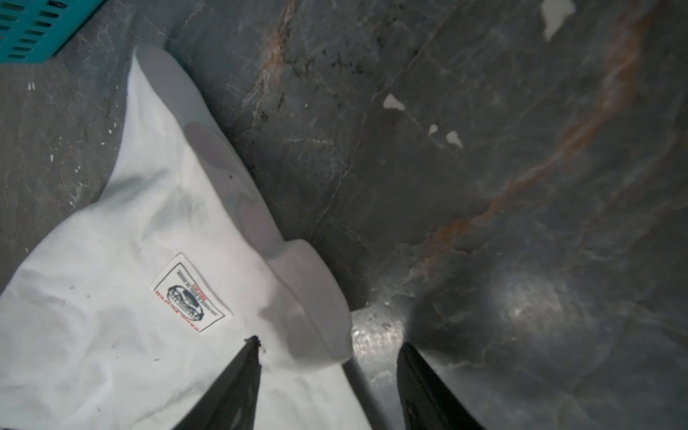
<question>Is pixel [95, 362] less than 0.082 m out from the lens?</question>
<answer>no</answer>
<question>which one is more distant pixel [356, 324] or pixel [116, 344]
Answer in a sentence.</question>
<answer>I think pixel [116, 344].</answer>
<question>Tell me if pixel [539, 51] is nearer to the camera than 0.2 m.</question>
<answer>yes</answer>
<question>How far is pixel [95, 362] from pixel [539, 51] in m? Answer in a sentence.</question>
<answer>My estimate is 0.274 m.</answer>
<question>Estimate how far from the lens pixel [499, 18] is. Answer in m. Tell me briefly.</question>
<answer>0.072 m from the camera.</answer>
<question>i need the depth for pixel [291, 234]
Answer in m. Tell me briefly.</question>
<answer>0.116 m, roughly.</answer>
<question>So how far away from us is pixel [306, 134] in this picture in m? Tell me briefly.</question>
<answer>0.104 m, roughly.</answer>
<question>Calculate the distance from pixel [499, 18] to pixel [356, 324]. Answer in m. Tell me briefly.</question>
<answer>About 0.116 m, straight-line.</answer>
